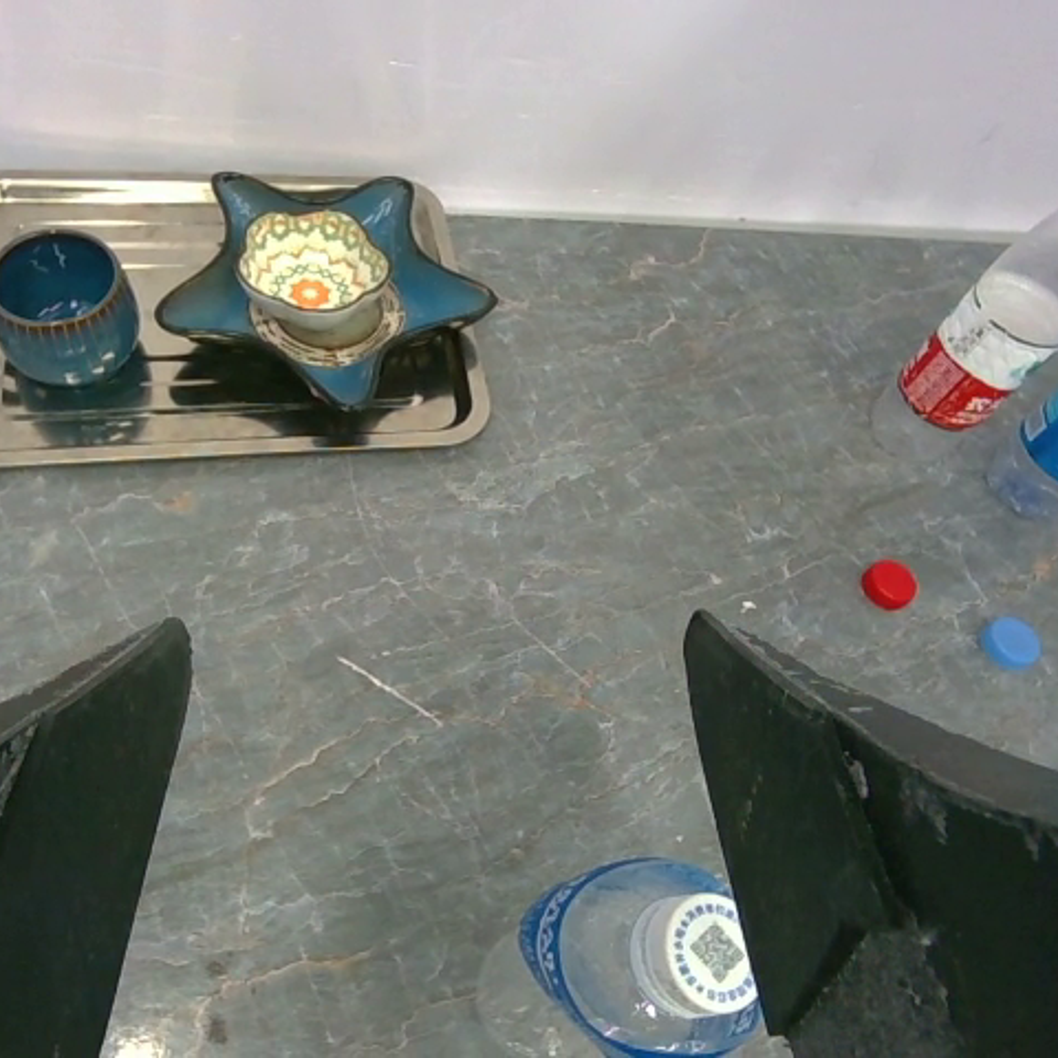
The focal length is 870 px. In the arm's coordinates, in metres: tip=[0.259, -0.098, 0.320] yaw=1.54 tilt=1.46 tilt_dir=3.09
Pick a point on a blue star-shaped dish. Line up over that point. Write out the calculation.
Blue star-shaped dish: pixel (206, 309)
Spot straight below the gripper: (337, 928)
Offset right in the image ≈ -0.107 m
Offset up in the image ≈ 0.347 m
Image right, in the arm's axes = (cos(yaw), sin(yaw)) = (cos(1.54), sin(1.54)) = (0.031, 1.000)
Image up, in the arm's axes = (-sin(yaw), cos(yaw)) = (-1.000, 0.031)
Move = offset right * image right + offset up * image up = -0.107 * (0.031, 1.000) + 0.347 * (-1.000, 0.031) = (-0.350, -0.096) m
Goal = tip + move = (0.259, -0.098) + (-0.350, -0.096) = (-0.091, -0.194) m
Distance to move = sqrt((-0.350)^2 + (-0.096)^2) = 0.363 m
Lined up before the move (within 0.02 m)? 0.363 >= 0.02, so no
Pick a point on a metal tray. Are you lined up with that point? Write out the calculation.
Metal tray: pixel (186, 402)
Spot straight below the gripper: (337, 928)
Offset right in the image ≈ -0.115 m
Offset up in the image ≈ 0.303 m
Image right, in the arm's axes = (cos(yaw), sin(yaw)) = (cos(1.54), sin(1.54)) = (0.031, 1.000)
Image up, in the arm's axes = (-sin(yaw), cos(yaw)) = (-1.000, 0.031)
Move = offset right * image right + offset up * image up = -0.115 * (0.031, 1.000) + 0.303 * (-1.000, 0.031) = (-0.307, -0.106) m
Goal = tip + move = (0.259, -0.098) + (-0.307, -0.106) = (-0.048, -0.204) m
Distance to move = sqrt((-0.307)^2 + (-0.106)^2) = 0.325 m
Lined up (within 0.02 m)? 0.325 >= 0.02, so no
